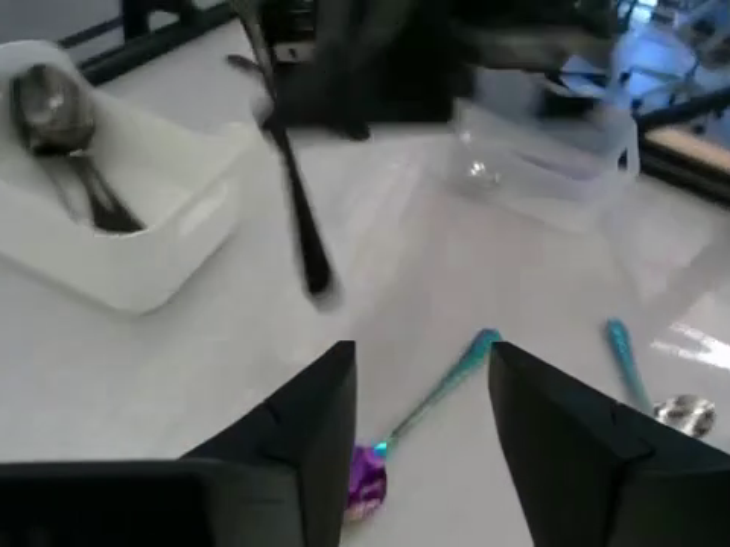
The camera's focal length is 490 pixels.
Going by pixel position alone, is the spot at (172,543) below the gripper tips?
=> yes
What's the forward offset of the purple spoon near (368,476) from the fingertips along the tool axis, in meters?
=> 0.135 meters
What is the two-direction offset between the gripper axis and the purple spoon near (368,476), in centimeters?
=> left 1.6 centimeters / down 15.3 centimeters
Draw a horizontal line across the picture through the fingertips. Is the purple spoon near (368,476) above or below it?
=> below
